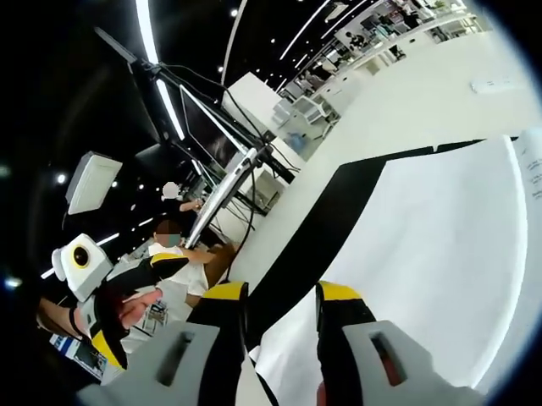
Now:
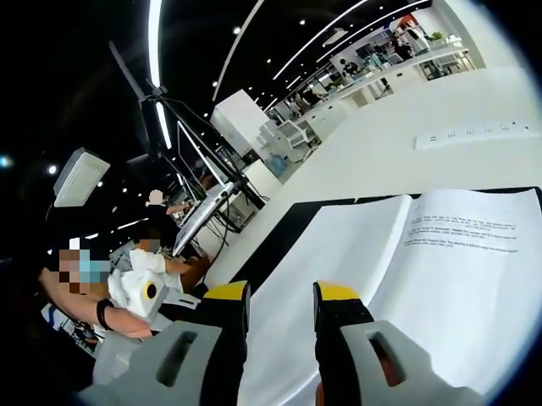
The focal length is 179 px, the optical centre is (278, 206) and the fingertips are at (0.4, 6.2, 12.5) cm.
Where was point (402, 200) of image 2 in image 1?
[505, 141]
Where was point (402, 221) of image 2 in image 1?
[517, 167]
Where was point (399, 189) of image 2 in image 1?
[479, 134]
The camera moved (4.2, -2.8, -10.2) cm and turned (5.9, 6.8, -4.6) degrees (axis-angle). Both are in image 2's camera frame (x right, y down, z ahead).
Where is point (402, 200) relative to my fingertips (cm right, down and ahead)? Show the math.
Match in image 1: (505, 141)
Lens distortion: too large to triangulate
Estimated depth ~ 18.2 cm
Right of the camera ~ 15.3 cm
Down from the camera ~ -0.8 cm
From the fingertips = (right, down, depth) - fingertips = (15.3, -0.8, 18.2) - (0.4, 6.2, 12.5) = (14.9, -7.0, 5.7) cm
Between the fingers? no
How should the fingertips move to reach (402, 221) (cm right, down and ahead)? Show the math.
Match in image 1: (517, 167)
Lens distortion: too large to triangulate
Estimated depth ~ 16.2 cm
Right of the camera ~ 13.7 cm
Down from the camera ~ 1.6 cm
From the fingertips = (right, down, depth) - fingertips = (13.7, 1.6, 16.2) - (0.4, 6.2, 12.5) = (13.3, -4.6, 3.7) cm
Between the fingers? no
